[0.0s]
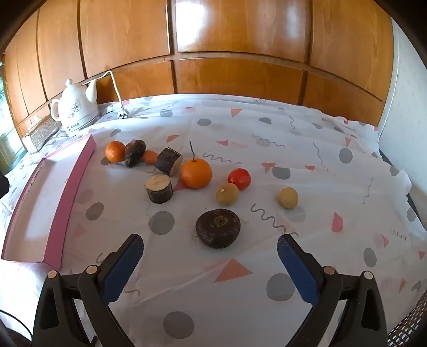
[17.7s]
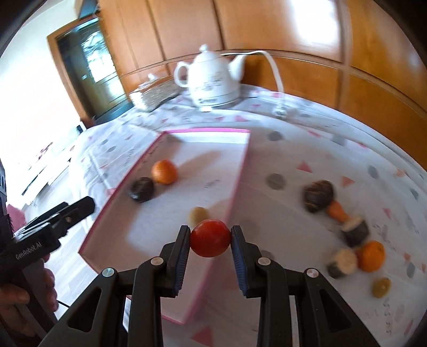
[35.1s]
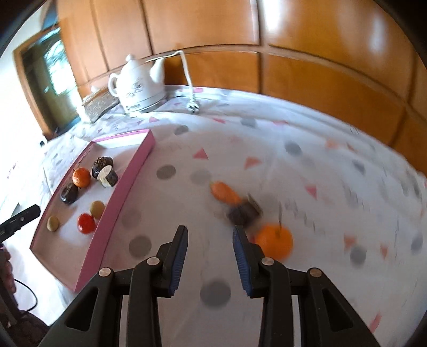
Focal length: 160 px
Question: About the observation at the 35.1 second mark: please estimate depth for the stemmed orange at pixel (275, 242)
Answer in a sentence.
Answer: In camera coordinates, the stemmed orange at pixel (275, 242) has a depth of 5.4 inches.

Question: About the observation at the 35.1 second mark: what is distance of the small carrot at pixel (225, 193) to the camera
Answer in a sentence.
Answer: The scene depth at the small carrot at pixel (225, 193) is 7.8 inches.

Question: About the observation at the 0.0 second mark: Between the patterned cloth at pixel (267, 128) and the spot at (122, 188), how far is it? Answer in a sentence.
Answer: The segment joining the spot at (122, 188) and the patterned cloth at pixel (267, 128) has a length of 11.8 inches.

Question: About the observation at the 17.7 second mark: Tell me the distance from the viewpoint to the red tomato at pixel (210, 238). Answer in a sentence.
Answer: The red tomato at pixel (210, 238) sits 4.2 inches from the camera.

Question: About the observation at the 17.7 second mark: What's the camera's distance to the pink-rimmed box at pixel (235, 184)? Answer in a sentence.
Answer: The distance between the lens and the pink-rimmed box at pixel (235, 184) is 7.7 inches.

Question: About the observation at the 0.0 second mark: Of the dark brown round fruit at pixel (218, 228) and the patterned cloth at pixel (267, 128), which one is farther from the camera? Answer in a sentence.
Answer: Out of the patterned cloth at pixel (267, 128) and the dark brown round fruit at pixel (218, 228), the one further from the camera is the patterned cloth.

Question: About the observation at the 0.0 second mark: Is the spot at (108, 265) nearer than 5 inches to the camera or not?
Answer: yes

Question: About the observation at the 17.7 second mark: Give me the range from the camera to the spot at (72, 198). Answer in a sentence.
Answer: Relative to the camera, the spot at (72, 198) sits at a depth of 14.0 inches.

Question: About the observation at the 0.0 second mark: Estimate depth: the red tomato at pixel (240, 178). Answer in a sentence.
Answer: From where the picture was taken, the red tomato at pixel (240, 178) is about 8.0 inches away.

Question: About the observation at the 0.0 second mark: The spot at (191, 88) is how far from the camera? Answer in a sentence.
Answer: The z-distance from the camera to the spot at (191, 88) is 17.0 inches.

